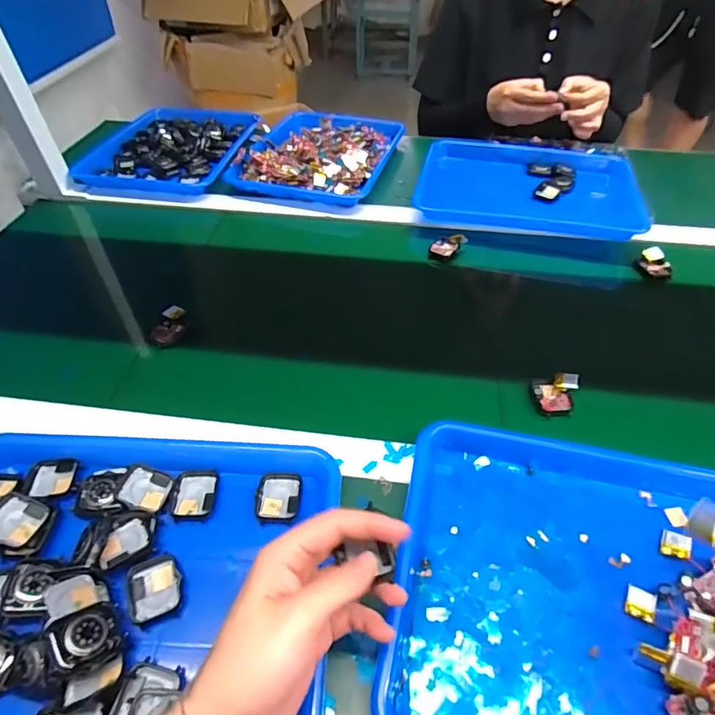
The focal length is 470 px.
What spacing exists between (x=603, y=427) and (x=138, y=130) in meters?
0.942

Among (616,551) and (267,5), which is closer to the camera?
(616,551)

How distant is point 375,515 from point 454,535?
0.141 m

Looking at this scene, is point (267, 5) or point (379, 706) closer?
point (379, 706)

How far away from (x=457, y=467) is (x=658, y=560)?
16.9 centimetres

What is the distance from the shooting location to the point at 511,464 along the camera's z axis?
42.8cm

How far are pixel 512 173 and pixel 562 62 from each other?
29.5cm

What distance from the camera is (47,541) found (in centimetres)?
37.6

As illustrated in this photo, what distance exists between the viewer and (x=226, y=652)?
0.236 metres

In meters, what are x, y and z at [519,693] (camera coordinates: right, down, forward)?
(0.109, 0.226, 0.315)

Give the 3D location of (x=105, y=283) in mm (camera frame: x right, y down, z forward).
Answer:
(-489, -143, 908)

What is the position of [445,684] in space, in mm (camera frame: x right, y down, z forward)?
(60, 223, 318)

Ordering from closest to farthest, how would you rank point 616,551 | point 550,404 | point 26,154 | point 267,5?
point 616,551
point 550,404
point 26,154
point 267,5

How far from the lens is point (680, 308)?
143.5cm

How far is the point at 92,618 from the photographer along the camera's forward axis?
319 millimetres

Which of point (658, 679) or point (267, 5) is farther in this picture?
point (267, 5)

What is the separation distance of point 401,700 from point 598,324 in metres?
1.636

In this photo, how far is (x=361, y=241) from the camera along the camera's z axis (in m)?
0.771

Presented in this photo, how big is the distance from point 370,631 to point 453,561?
0.117 meters

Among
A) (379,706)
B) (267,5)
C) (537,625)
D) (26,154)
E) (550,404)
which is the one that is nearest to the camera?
(379,706)

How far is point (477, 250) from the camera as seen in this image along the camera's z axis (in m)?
0.651

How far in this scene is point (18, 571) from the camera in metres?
0.355

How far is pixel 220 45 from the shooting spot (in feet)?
5.535
